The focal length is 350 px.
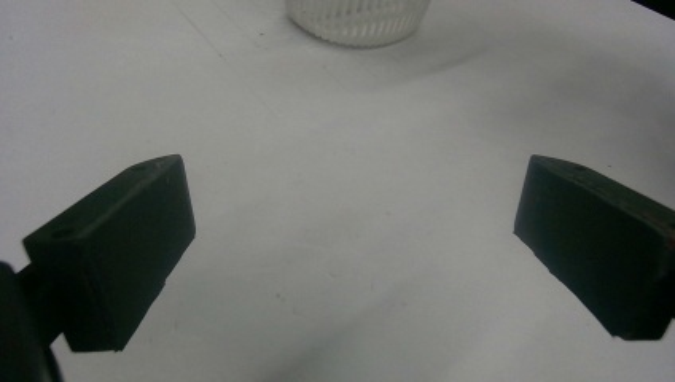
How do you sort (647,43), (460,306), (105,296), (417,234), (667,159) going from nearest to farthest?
(105,296), (460,306), (417,234), (667,159), (647,43)

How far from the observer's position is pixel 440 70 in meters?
0.282

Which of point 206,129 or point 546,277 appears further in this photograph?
point 206,129

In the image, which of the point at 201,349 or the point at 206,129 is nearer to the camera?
the point at 201,349

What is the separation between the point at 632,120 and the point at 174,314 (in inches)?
14.24

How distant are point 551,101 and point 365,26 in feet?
0.542

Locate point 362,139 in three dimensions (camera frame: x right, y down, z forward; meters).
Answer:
(0.017, -0.033, 0.220)

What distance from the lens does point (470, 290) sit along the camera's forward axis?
0.169 meters

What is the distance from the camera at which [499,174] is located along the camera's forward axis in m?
0.221

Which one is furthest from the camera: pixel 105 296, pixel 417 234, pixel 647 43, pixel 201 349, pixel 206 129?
pixel 647 43

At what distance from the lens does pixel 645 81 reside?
327 millimetres

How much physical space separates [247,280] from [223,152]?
7.9 cm

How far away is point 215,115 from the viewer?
0.695 feet

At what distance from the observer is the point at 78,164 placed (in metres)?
0.176

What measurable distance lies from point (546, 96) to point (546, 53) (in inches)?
2.97

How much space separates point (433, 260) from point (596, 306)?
0.345 ft

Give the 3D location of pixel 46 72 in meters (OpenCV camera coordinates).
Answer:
(-0.179, -0.073, 0.211)

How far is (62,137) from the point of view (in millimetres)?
184

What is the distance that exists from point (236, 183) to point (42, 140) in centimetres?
10.5

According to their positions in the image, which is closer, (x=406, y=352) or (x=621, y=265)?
(x=621, y=265)

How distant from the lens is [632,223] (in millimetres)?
63

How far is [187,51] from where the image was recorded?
0.245 metres

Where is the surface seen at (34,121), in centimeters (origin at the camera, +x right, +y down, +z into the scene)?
(-16.6, -3.8, 18.8)
